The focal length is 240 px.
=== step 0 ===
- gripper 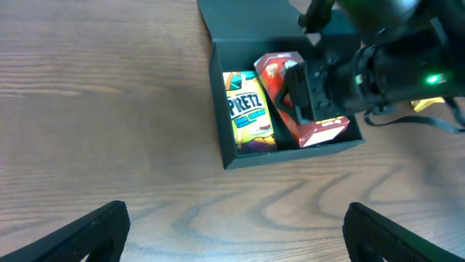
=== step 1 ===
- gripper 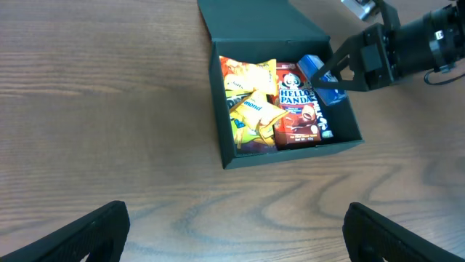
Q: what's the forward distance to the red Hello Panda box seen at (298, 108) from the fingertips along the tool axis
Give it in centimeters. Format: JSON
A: {"estimate_cm": 28.0}
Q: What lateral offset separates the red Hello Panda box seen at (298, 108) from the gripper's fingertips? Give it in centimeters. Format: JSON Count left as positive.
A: {"left_cm": -10.0}
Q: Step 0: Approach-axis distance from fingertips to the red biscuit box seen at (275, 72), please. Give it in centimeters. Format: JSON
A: {"estimate_cm": 28.1}
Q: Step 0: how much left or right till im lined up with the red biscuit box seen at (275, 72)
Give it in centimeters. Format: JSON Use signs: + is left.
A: {"left_cm": -6.1}
